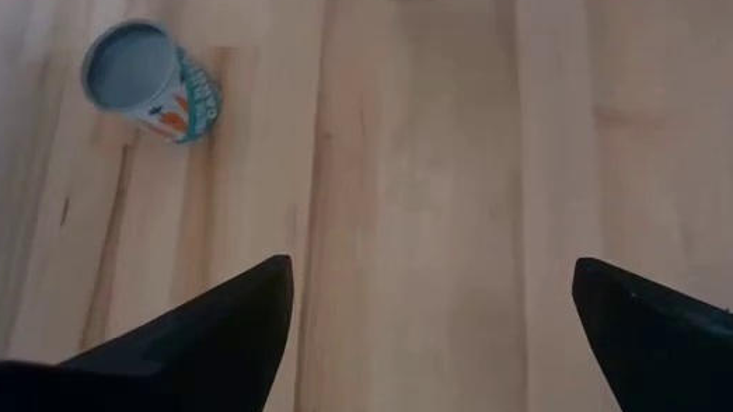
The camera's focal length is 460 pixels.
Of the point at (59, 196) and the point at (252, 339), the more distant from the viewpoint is the point at (59, 196).
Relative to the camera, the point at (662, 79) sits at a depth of 0.284 meters.
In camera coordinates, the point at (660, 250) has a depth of 0.262 meters.
